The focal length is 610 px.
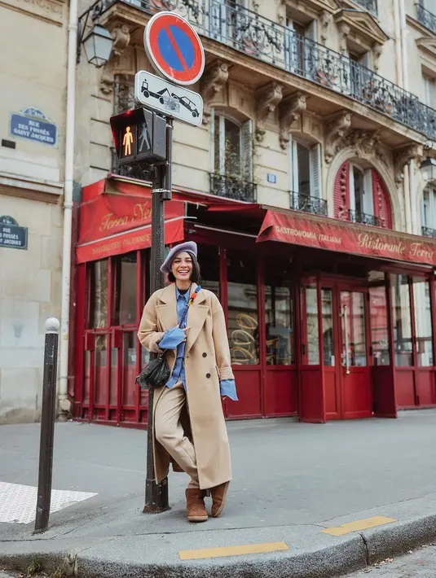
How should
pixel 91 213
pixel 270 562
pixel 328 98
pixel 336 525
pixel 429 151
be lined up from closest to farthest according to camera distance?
pixel 270 562, pixel 336 525, pixel 91 213, pixel 328 98, pixel 429 151

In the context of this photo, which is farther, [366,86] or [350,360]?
[366,86]

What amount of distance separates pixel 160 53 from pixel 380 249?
565 cm

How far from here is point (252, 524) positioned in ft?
12.1

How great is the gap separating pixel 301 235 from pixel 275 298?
6.71 feet

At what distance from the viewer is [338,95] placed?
12984 millimetres

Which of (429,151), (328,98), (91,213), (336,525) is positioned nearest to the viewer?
(336,525)

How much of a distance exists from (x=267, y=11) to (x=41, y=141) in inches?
250

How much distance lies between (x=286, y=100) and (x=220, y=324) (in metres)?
9.57

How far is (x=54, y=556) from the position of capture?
332 cm

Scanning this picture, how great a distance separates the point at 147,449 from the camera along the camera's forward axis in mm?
4207

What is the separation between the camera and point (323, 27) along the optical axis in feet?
46.9

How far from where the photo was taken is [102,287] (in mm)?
9531

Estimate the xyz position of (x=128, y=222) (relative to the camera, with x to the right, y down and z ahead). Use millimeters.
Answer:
(-1263, -935, 8641)

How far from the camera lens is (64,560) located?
128 inches

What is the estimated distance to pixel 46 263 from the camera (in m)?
9.45

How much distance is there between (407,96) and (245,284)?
8.86m

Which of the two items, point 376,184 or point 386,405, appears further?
point 376,184

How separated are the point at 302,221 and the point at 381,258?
2.03 m

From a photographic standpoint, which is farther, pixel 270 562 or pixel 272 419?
pixel 272 419

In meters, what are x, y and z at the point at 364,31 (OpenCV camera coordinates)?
(3.60, -6.34, 15.07)

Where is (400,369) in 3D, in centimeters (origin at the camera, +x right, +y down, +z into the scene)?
(347, 152, 1165)

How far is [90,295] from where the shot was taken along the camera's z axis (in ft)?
31.6
